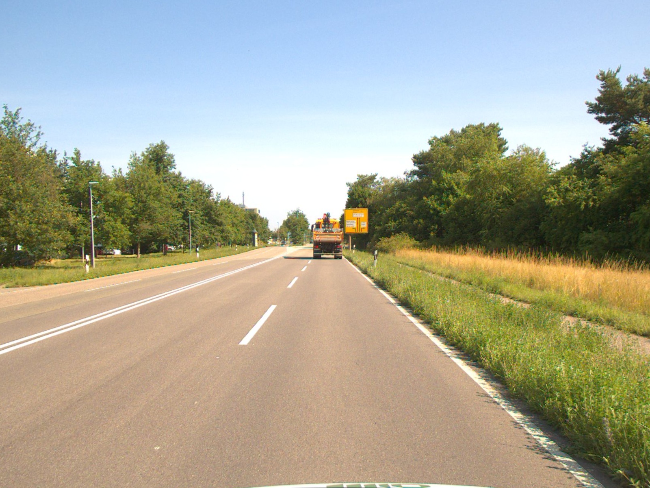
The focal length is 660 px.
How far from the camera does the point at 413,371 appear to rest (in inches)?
305

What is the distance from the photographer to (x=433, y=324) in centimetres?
1171

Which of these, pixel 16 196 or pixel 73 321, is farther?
pixel 16 196

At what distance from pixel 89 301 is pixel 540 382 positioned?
1368 centimetres

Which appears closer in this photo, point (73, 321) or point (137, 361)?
point (137, 361)

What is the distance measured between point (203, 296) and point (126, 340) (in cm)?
786

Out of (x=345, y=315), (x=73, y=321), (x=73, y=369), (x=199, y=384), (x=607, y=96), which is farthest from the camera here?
(x=607, y=96)

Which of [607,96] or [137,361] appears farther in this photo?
[607,96]

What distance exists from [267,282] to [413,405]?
1774 cm

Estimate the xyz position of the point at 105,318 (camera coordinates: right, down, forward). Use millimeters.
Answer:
(-4184, 1343, 12629)

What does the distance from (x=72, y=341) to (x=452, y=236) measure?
5792 cm

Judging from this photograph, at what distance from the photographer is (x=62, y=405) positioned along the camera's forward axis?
6156mm

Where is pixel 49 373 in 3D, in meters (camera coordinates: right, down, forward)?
(-3.13, 1.40, 7.56)

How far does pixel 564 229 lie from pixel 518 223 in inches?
229

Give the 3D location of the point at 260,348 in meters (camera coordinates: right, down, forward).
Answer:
(-0.91, 1.41, 9.28)

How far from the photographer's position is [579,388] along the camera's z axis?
547cm

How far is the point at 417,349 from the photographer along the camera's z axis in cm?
942

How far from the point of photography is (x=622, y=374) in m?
6.24

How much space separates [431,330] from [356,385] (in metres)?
4.73

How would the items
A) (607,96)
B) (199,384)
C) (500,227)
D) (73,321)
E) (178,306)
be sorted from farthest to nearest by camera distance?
(500,227)
(607,96)
(178,306)
(73,321)
(199,384)

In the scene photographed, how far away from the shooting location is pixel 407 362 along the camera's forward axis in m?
8.34

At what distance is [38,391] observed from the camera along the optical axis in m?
6.62

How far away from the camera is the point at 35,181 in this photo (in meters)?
42.0
